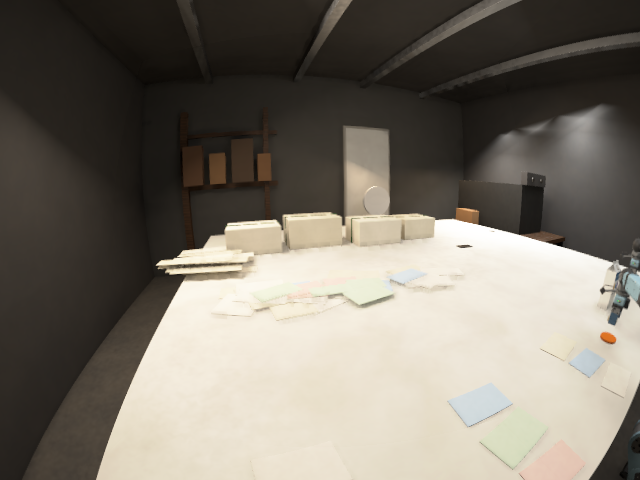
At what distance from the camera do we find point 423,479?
353mm

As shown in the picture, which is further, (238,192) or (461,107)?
(461,107)

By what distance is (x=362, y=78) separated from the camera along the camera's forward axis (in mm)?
3605

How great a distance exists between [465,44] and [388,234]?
243.1cm

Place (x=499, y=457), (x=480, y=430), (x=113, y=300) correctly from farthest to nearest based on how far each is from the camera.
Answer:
(x=113, y=300)
(x=480, y=430)
(x=499, y=457)

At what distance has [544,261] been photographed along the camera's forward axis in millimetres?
1589

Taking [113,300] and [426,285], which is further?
[113,300]

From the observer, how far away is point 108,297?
2058mm

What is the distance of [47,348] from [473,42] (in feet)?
15.626

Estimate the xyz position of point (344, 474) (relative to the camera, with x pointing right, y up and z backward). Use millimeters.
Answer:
(50, -483, -391)

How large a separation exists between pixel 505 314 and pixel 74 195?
122.24 inches

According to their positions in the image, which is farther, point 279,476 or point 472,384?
point 472,384

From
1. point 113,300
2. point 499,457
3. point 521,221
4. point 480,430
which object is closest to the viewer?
point 499,457

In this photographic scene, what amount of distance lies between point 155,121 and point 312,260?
3.224 metres

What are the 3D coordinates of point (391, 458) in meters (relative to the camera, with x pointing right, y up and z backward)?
(0.156, -0.477, -0.422)

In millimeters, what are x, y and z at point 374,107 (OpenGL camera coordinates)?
(896, 2177, -3903)

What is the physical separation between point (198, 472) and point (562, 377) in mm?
1054

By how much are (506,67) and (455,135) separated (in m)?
2.248

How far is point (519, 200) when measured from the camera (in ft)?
8.942

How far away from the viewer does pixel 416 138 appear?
4.222 meters

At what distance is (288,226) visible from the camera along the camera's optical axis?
2.131 meters

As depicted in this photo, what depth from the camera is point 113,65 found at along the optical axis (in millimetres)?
1855

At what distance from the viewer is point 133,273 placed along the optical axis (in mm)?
2765
